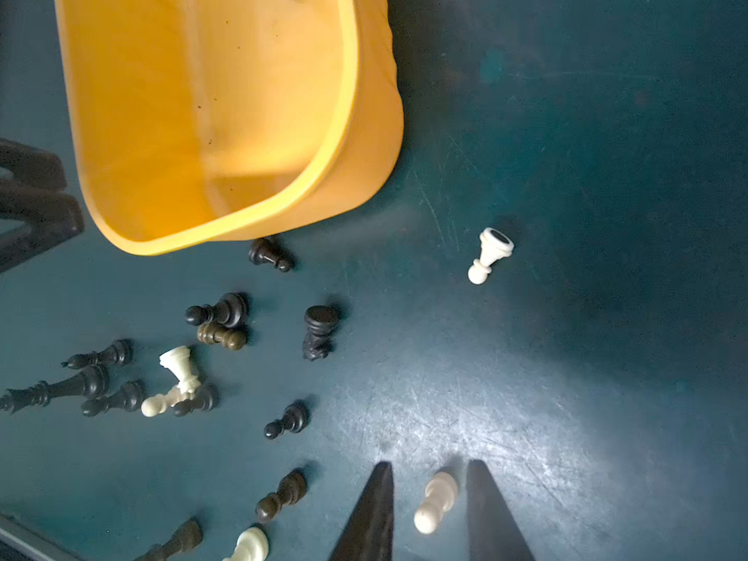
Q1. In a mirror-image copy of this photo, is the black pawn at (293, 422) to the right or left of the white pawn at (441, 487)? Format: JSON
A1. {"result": "right"}

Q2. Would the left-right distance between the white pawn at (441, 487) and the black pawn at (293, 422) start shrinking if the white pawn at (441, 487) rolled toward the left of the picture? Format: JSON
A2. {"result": "yes"}

